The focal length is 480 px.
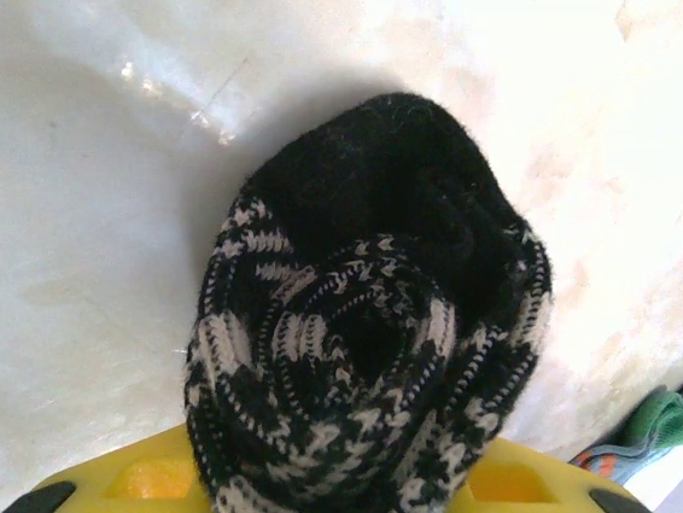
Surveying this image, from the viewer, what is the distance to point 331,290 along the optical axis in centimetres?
7.6

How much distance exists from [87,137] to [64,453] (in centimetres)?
6.0

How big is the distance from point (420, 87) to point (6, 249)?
0.242 ft

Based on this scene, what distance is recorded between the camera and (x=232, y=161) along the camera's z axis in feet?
0.25

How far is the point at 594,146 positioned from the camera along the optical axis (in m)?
0.13

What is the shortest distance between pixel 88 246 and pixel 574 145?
11.7 centimetres

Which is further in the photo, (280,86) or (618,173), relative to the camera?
(618,173)

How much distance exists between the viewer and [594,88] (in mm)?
118

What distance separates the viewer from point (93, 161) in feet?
0.22

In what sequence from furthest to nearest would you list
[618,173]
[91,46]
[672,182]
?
[672,182] → [618,173] → [91,46]

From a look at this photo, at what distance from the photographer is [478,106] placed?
0.10m

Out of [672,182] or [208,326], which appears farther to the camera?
[672,182]

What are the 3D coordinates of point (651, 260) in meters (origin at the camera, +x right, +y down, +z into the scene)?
(0.121, 0.001, 0.188)

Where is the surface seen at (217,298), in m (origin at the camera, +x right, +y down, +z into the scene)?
(-0.017, 0.006, 0.063)

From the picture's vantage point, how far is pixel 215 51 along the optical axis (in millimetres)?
68

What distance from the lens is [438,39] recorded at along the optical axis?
87 mm

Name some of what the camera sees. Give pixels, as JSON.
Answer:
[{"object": "rolled black sock", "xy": [365, 369]}]

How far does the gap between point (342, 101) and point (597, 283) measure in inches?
5.27
